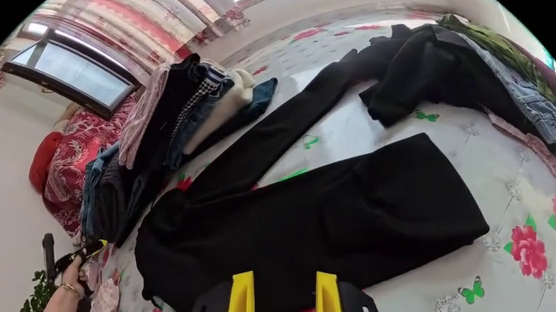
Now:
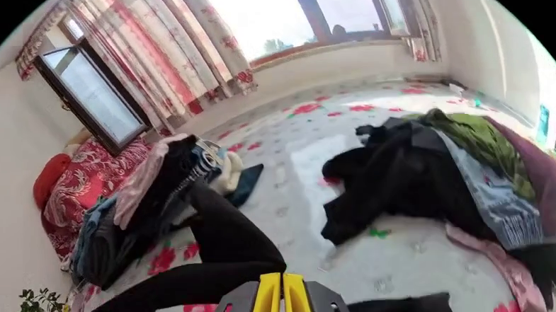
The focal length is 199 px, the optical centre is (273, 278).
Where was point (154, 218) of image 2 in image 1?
[163, 148]
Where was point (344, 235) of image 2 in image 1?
[392, 117]
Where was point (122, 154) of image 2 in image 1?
[115, 116]
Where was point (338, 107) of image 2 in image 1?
[343, 28]
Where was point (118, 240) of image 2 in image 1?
[127, 185]
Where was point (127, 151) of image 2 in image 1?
[120, 112]
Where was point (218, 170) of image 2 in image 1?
[230, 82]
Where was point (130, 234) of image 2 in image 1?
[139, 175]
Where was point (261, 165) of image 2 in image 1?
[275, 79]
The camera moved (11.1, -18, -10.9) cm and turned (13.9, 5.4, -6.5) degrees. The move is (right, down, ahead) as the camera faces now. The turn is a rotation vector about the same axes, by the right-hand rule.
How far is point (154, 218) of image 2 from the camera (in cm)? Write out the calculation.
Match in image 1: (163, 148)
Lens distortion: too large to triangulate
Estimated depth ~ 100.7 cm
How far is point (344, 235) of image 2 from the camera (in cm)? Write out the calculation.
Match in image 1: (392, 117)
Lens distortion: too large to triangulate
Estimated depth ~ 65.6 cm
